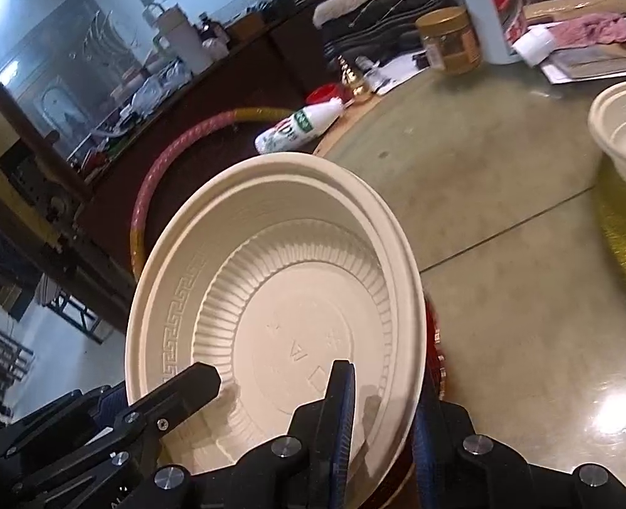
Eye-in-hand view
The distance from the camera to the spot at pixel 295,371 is 16.4 centimetres.
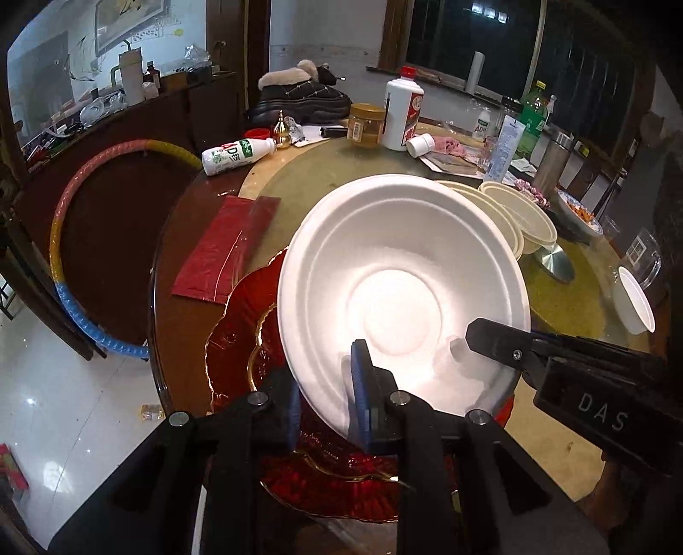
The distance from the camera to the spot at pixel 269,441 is 6.6 centimetres.
